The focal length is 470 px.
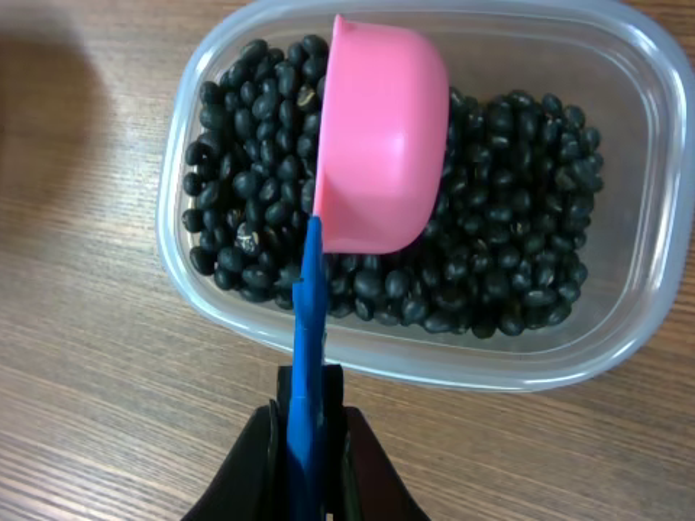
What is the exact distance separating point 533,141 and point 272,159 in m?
0.096

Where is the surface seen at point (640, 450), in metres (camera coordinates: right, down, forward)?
(0.116, 0.076, 0.195)

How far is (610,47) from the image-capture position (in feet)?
0.461

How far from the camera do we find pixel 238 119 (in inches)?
6.26

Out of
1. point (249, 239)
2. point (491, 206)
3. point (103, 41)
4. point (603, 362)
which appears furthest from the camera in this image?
point (103, 41)

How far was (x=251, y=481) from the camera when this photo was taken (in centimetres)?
6.4

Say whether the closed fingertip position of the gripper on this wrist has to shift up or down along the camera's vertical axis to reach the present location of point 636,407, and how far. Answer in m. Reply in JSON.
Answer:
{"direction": "down", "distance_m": 0.024}

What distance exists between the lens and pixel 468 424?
207mm

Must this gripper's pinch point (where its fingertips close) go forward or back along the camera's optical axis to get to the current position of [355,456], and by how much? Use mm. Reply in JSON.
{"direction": "back", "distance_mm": 23}

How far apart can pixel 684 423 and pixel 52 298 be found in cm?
30.6

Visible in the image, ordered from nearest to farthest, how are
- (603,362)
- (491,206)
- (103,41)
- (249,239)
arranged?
1. (603,362)
2. (249,239)
3. (491,206)
4. (103,41)

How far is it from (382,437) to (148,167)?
0.597ft

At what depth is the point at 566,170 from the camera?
0.170 meters

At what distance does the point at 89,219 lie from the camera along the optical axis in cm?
25.0

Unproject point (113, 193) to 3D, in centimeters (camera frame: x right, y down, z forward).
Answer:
(-12.9, -3.7, 24.8)

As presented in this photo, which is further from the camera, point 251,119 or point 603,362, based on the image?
point 251,119

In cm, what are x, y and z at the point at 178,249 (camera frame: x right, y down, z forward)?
(-5.8, -0.4, 15.7)

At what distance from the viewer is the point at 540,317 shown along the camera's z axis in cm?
16.7

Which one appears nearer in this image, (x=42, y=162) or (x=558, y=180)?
(x=558, y=180)

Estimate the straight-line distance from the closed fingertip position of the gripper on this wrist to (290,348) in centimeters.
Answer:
5.9

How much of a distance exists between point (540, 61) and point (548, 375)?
0.464 feet

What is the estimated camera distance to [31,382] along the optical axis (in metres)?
0.251

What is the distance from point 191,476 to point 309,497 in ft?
0.619

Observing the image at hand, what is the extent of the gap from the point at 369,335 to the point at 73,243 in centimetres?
19.1

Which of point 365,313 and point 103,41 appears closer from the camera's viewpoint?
point 365,313

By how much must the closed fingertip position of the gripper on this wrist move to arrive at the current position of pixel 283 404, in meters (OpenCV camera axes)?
(-0.004, -0.008, -0.009)

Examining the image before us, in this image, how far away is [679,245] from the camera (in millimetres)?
130
